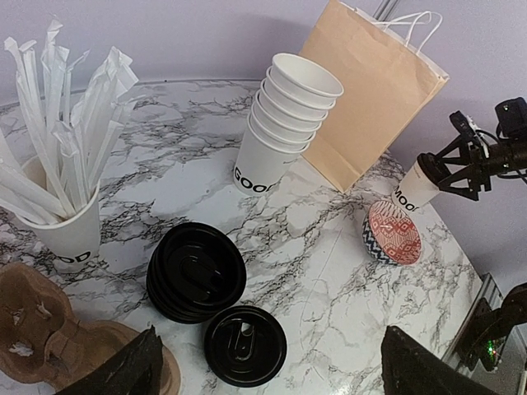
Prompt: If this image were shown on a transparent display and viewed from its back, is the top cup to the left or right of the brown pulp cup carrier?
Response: Left

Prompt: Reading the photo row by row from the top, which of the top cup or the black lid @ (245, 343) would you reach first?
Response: The top cup

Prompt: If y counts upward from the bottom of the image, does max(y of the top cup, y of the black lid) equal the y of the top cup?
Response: Yes

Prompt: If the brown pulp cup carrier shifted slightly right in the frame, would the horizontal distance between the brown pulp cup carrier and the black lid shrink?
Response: Yes

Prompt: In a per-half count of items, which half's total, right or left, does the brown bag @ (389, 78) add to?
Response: Right

